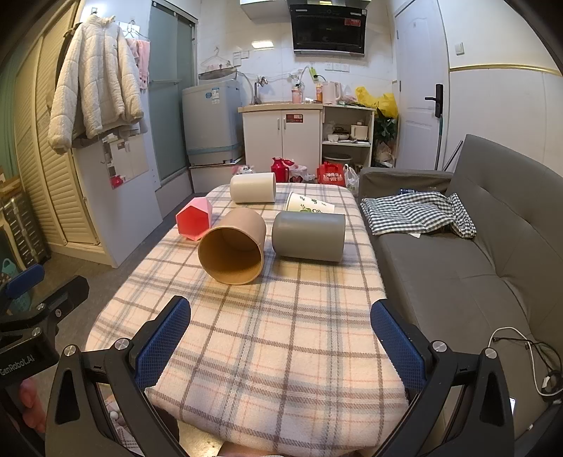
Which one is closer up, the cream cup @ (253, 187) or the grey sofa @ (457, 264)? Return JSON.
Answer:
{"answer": "cream cup"}
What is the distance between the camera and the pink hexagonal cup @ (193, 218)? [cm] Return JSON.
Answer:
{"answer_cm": 36.9}
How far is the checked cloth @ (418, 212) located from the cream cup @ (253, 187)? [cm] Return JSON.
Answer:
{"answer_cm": 71.8}
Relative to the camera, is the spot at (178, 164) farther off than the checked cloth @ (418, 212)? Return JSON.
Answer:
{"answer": true}
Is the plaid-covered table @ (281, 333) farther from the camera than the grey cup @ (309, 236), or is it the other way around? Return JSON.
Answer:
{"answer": "grey cup"}
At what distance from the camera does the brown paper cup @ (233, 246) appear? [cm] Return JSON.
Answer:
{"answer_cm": 35.2}
